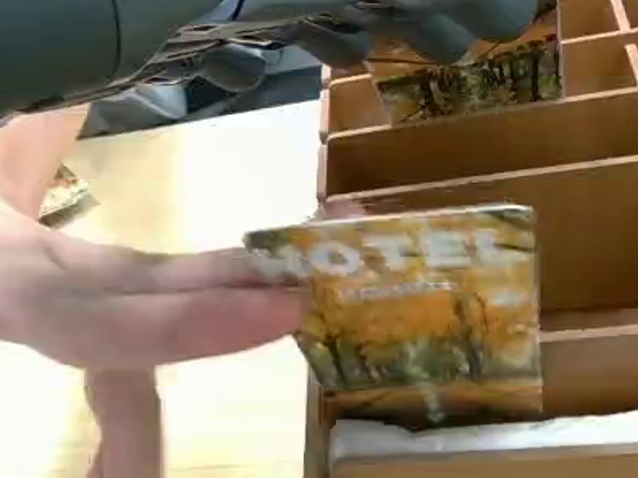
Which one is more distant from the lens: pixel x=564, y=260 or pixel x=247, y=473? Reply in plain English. Looks like pixel x=247, y=473.
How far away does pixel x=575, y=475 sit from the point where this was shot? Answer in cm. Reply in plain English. About 14.9 cm.
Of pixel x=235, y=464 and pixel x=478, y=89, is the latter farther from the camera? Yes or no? no
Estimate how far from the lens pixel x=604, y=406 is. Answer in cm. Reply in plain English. 17.2 cm or so.
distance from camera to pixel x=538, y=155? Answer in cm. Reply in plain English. Roughly 21.3 cm from the viewpoint.
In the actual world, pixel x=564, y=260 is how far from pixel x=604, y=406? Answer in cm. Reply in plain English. roughly 5.0 cm
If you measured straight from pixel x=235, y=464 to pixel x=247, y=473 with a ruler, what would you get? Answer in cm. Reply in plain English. Straight line: 0.8 cm.
